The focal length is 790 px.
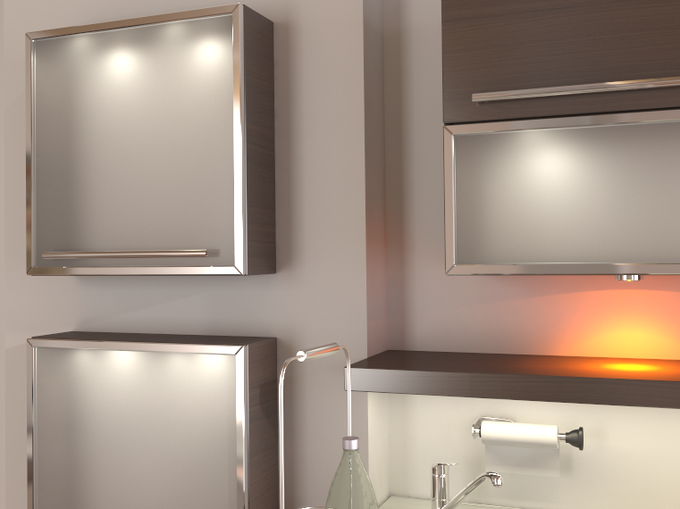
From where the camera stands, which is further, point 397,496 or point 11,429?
point 11,429

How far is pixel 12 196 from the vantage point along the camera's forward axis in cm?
217

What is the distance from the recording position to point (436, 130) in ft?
6.20

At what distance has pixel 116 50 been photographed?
1848mm

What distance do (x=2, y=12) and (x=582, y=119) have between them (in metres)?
1.79

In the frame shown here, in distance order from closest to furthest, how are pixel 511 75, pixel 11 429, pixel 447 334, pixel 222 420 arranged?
pixel 511 75 → pixel 222 420 → pixel 447 334 → pixel 11 429

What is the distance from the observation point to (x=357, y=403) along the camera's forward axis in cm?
181

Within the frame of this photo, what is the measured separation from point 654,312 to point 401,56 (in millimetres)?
832

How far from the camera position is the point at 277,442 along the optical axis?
6.15ft

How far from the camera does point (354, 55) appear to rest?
180cm

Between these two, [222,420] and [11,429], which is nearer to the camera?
[222,420]

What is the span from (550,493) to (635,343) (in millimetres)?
391

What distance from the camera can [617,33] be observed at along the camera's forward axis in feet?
4.74

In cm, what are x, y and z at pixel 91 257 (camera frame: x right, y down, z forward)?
(-58, 1, 184)

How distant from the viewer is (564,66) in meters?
1.48

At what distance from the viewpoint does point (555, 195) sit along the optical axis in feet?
4.89

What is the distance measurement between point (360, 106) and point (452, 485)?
0.91 metres

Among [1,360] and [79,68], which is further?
[1,360]

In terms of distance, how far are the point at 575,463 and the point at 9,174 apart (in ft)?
5.36

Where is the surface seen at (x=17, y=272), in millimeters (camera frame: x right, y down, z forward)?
(-877, 49, 2160)

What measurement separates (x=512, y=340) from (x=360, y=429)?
403mm

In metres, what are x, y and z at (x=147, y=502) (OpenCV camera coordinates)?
(-0.44, 0.57, 1.82)

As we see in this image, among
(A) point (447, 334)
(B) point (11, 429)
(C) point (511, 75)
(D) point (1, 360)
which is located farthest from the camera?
(D) point (1, 360)
